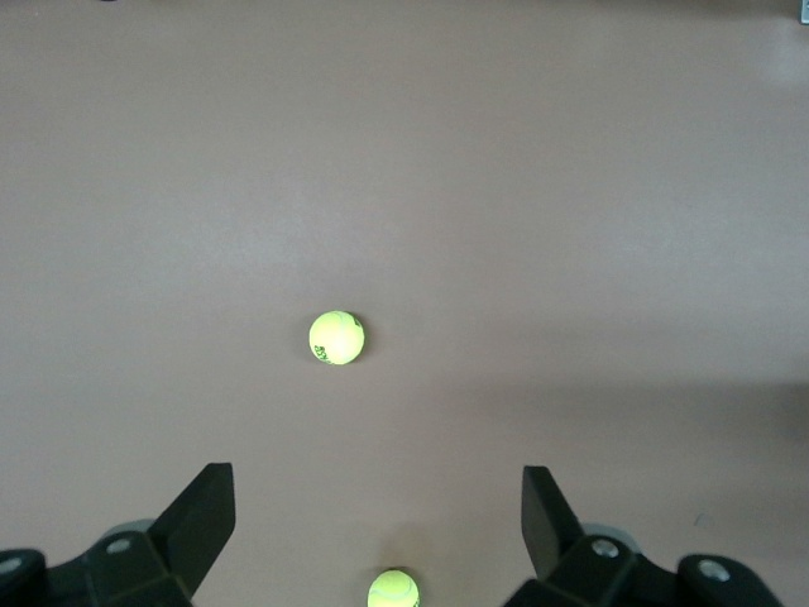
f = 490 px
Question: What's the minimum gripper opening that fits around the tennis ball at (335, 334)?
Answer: 2.5 inches

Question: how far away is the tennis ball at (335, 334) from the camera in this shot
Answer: 23.3 inches

